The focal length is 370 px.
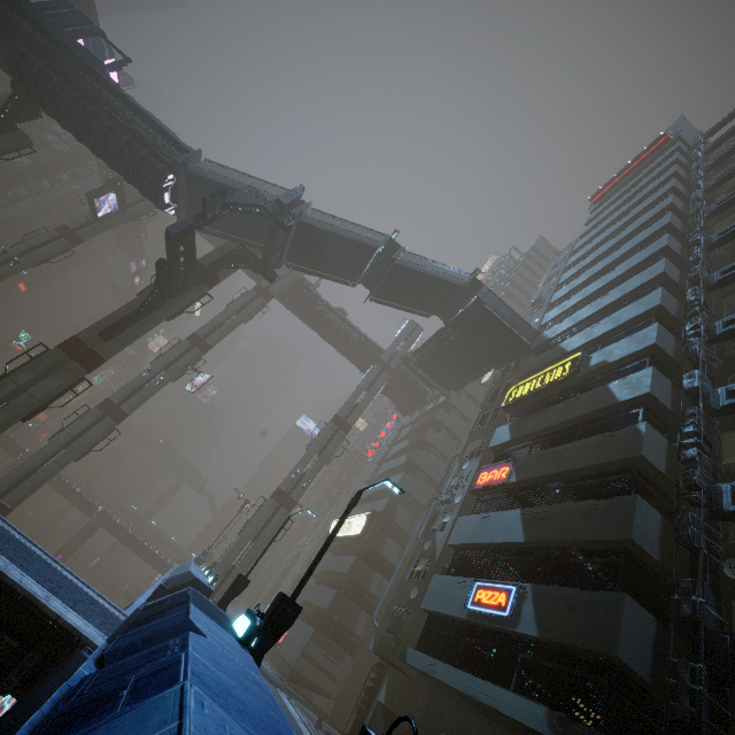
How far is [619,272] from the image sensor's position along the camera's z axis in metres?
22.8

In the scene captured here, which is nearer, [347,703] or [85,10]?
[347,703]

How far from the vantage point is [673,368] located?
614 inches

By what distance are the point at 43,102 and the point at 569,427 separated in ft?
117

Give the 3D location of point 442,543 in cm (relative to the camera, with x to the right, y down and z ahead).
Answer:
(427, 1001, 2086)

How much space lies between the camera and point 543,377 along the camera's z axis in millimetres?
20875

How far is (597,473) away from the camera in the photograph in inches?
526

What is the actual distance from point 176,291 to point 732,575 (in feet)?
92.7

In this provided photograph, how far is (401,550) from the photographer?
33.2 metres

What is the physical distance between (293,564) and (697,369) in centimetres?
6168

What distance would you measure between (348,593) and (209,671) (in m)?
32.6

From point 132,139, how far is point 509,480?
28.7 meters

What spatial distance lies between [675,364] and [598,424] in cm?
422

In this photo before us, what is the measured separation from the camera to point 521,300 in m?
56.5

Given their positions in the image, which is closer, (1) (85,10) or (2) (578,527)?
(2) (578,527)

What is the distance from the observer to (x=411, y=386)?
44.5 meters

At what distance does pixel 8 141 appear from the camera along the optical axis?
2444 cm

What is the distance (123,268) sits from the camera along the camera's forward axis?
64000mm

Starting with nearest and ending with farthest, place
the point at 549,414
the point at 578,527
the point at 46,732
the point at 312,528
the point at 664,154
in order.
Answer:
the point at 46,732
the point at 578,527
the point at 549,414
the point at 664,154
the point at 312,528

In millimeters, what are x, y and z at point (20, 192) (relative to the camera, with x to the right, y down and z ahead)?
(-50545, -25481, 53469)

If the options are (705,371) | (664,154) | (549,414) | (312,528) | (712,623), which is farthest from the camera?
(312,528)

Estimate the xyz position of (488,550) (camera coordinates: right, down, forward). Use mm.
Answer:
(5064, 7656, 15359)

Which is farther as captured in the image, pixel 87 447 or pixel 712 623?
pixel 87 447
